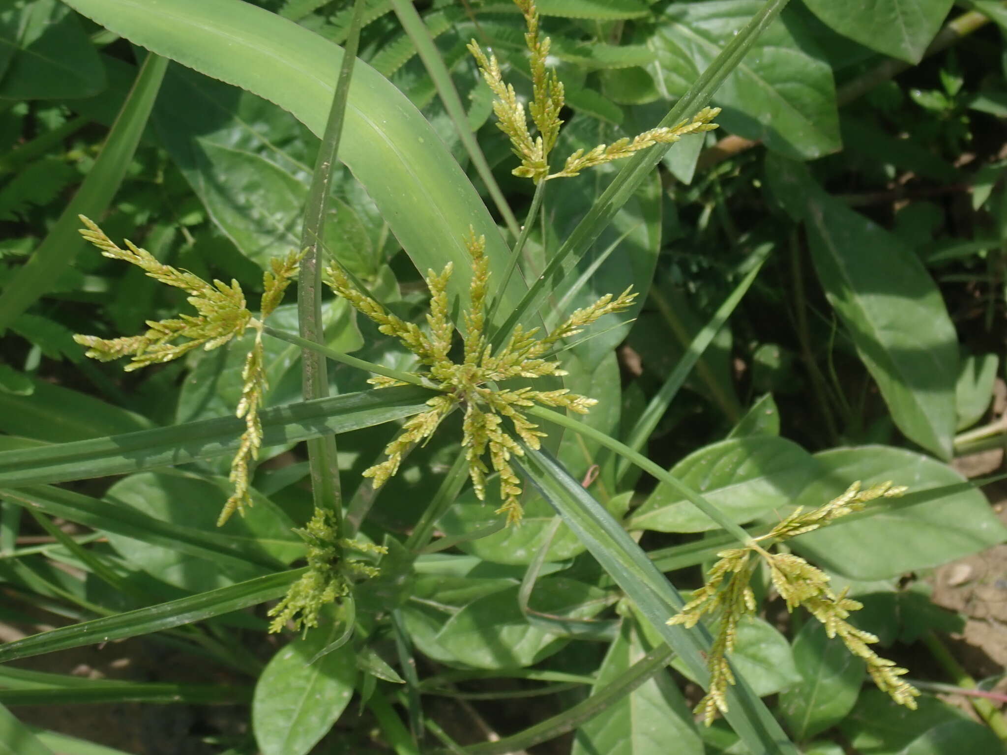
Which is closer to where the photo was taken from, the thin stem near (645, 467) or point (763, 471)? thin stem near (645, 467)
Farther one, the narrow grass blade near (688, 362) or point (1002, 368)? point (1002, 368)
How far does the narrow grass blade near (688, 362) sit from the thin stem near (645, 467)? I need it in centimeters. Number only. 8.9
